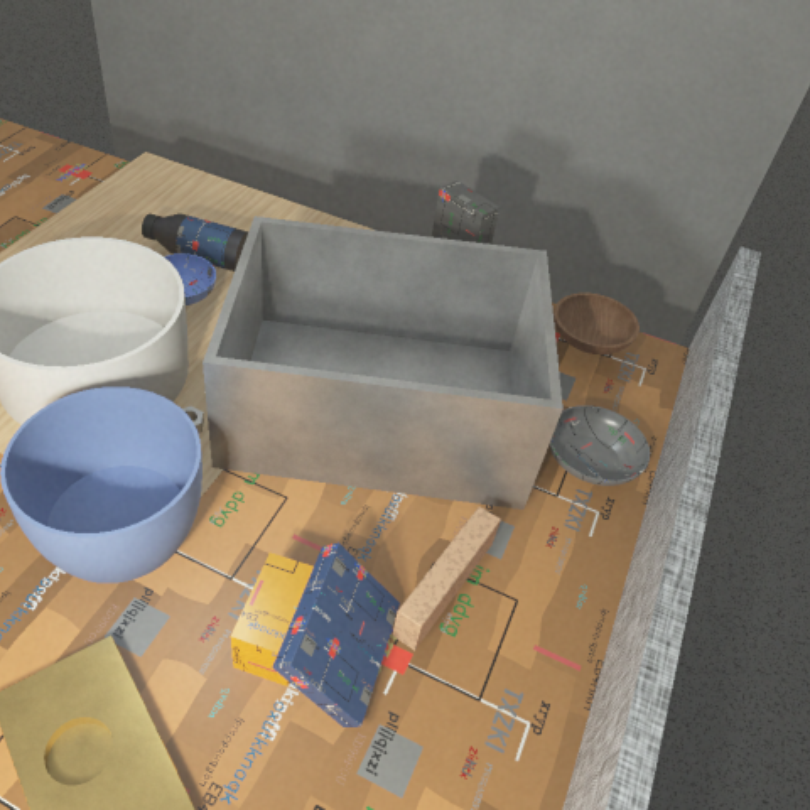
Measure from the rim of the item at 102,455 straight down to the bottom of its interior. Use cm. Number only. 8.6
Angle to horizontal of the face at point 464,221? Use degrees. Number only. 90
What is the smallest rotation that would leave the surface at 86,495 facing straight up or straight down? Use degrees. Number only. 0
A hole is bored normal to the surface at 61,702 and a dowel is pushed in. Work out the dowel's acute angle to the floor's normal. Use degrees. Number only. 0
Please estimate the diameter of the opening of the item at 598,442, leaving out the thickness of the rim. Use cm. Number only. 9.2
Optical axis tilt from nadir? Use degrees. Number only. 44
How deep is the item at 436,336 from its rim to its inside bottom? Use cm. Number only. 12.7
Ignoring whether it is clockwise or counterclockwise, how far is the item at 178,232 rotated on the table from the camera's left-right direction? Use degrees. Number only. 17
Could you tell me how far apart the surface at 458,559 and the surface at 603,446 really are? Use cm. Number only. 23.5
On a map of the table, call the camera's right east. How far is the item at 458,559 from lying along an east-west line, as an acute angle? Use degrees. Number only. 57
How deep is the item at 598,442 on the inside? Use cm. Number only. 2.3
